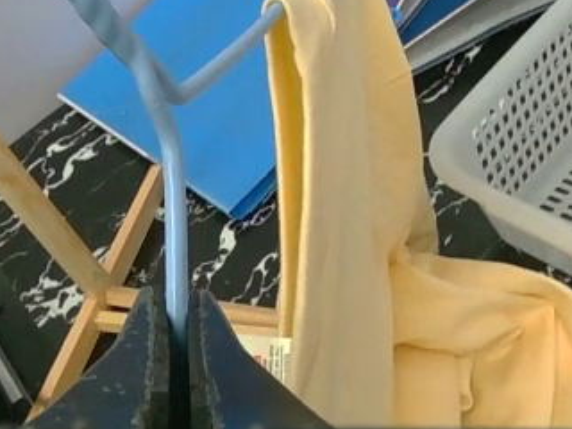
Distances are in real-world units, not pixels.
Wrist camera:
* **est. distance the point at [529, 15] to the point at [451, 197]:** 21.4cm
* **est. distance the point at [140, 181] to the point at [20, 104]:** 21.6cm
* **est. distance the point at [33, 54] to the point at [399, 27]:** 40.7cm
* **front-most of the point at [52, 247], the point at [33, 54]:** The point at [52, 247]
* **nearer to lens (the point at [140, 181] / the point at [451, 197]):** The point at [451, 197]
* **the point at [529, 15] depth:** 67.4cm
